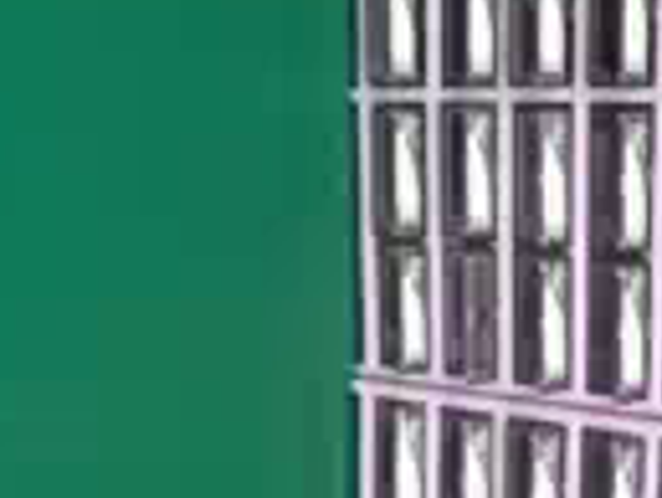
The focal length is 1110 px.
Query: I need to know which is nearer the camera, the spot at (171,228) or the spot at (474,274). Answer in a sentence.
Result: Of the spot at (474,274) and the spot at (171,228), the one nearer the lens is the spot at (171,228).
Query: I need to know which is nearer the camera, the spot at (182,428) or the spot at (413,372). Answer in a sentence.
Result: Of the spot at (413,372) and the spot at (182,428), the one nearer the lens is the spot at (182,428).
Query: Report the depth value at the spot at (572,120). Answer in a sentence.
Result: The z-distance from the camera to the spot at (572,120) is 0.56 meters.
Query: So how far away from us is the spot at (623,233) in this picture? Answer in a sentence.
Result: Measured from the camera, the spot at (623,233) is 0.56 meters away.
